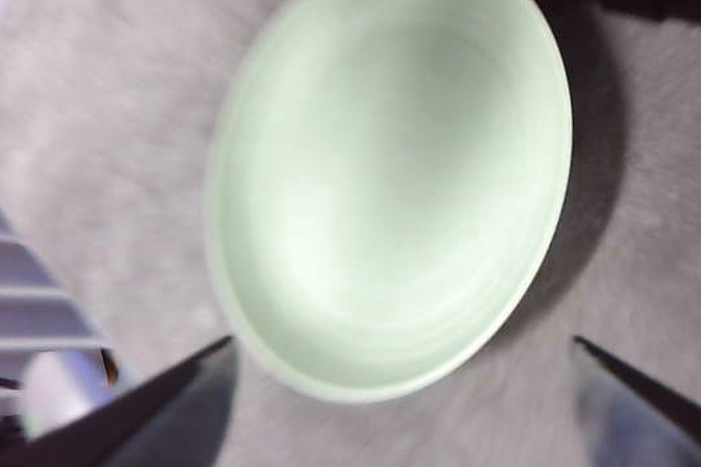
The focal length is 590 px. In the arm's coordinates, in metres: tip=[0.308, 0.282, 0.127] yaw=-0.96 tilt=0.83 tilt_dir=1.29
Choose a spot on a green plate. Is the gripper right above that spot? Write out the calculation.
Green plate: at (386, 184)
Where the gripper would land: (572, 367)
Gap right in the image ~ -0.083 m
Gap up in the image ~ 0.086 m
Image right, in the arm's axes = (cos(yaw), sin(yaw)) = (cos(-0.96), sin(-0.96)) = (0.574, -0.819)
Image up, in the arm's axes = (-sin(yaw), cos(yaw)) = (0.819, 0.574)
Move = gap right * image right + gap up * image up = -0.083 * (0.574, -0.819) + 0.086 * (0.819, 0.574) = (0.023, 0.117) m
Goal = tip + move = (0.308, 0.282) + (0.023, 0.117) = (0.331, 0.399) m
Distance to move = sqrt(0.023**2 + 0.117**2) = 0.119 m
Lined up (within 0.02 m)? 0.119 >= 0.02, so no
